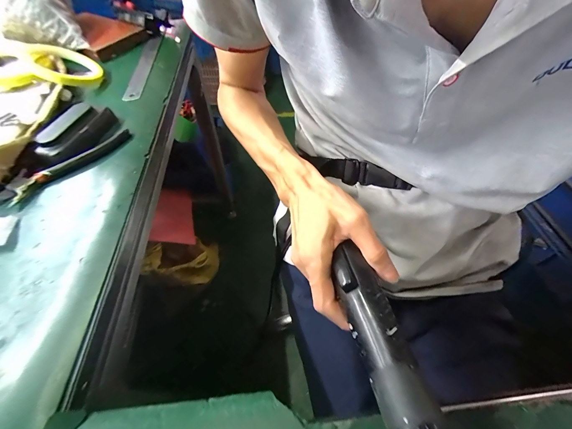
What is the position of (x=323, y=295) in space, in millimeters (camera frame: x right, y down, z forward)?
(31, 68, 215)

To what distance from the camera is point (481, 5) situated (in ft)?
0.506

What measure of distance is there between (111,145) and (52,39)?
26.6 centimetres

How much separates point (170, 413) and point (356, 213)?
0.200 meters

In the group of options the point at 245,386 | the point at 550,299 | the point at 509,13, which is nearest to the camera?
the point at 509,13

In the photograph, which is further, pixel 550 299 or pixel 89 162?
pixel 550 299

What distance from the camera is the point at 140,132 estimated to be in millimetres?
334

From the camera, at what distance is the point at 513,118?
8.70 inches

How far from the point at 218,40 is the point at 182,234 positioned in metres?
0.852

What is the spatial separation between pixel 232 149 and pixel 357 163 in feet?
2.857

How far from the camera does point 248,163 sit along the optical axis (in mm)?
1104

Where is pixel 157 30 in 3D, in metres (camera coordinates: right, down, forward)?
(-0.252, -0.363, 0.503)

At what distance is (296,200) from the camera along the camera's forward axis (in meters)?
0.258

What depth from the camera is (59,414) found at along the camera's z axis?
0.162 meters

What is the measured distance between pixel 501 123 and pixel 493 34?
4.30 inches

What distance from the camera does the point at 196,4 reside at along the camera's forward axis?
0.765 ft

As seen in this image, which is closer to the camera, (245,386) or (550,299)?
(550,299)

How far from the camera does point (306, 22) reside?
0.659 ft

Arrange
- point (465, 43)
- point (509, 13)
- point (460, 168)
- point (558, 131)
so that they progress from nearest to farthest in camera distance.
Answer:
point (509, 13) < point (465, 43) < point (558, 131) < point (460, 168)

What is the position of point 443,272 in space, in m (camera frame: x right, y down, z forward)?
(0.183, 0.067, 0.297)

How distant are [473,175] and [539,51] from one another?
0.379 ft

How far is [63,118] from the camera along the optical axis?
30.1 centimetres

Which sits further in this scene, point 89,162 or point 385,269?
point 89,162
